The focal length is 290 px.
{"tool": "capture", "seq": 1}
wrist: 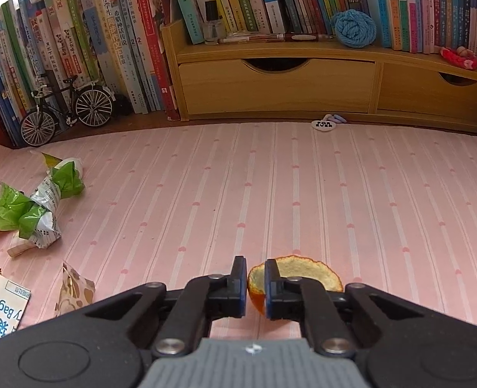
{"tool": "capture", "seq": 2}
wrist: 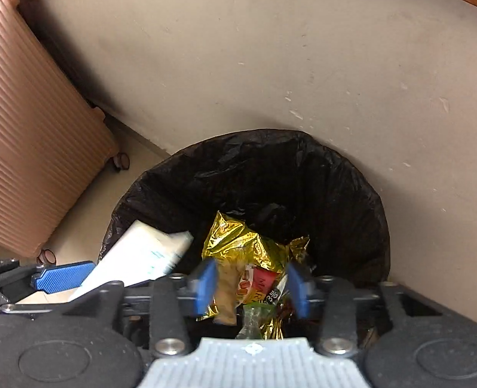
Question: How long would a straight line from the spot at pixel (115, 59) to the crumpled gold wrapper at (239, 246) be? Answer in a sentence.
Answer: The distance of the spot at pixel (115, 59) from the crumpled gold wrapper at (239, 246) is about 16 in.

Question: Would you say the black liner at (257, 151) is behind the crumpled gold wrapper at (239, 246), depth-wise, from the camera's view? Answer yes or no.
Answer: no

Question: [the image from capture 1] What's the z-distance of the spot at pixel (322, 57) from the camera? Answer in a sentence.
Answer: The spot at pixel (322, 57) appears at a camera distance of 11 in.

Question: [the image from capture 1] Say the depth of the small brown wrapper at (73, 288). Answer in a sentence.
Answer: Looking through the camera, the small brown wrapper at (73, 288) is about 7 in away.

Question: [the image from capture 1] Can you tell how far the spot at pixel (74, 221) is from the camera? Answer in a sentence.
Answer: Along the camera's viewing axis, the spot at pixel (74, 221) is 10 in out.

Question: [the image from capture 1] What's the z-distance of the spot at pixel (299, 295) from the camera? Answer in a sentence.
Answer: The spot at pixel (299, 295) has a depth from the camera of 4 in.

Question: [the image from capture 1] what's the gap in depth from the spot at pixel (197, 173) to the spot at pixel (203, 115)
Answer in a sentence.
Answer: The offset in depth of the spot at pixel (203, 115) relative to the spot at pixel (197, 173) is 3 in.

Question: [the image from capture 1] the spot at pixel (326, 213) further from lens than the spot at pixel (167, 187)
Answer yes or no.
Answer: no

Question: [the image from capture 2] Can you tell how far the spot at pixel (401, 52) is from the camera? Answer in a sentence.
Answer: Seen from the camera, the spot at pixel (401, 52) lies at a depth of 5 in.

